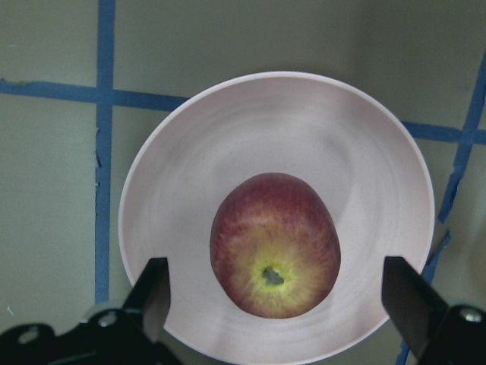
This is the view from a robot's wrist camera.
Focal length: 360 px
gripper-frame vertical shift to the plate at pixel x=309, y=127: Up by 5.8 centimetres.
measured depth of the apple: 17.4 centimetres.
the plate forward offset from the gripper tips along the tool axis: 7.6 centimetres.
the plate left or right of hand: Right.
